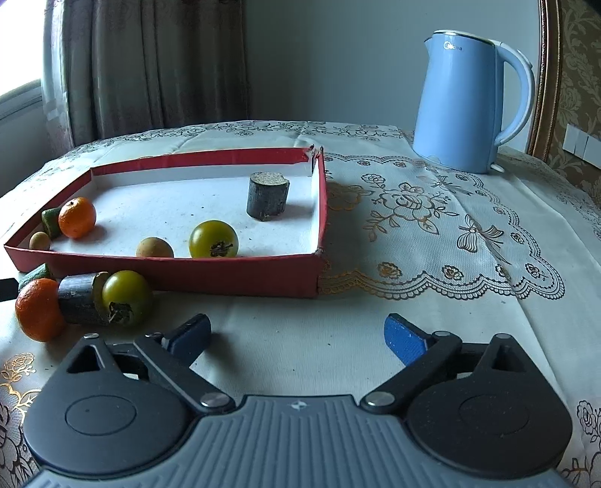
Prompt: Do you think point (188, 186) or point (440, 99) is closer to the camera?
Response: point (188, 186)

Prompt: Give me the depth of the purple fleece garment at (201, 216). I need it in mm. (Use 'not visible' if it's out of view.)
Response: not visible

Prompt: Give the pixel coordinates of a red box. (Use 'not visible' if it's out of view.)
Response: (240, 268)

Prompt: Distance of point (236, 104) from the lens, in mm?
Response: 1194

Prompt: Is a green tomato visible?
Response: yes

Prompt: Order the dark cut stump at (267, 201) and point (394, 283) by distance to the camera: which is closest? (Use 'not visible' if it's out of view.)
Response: point (394, 283)

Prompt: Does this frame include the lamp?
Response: no

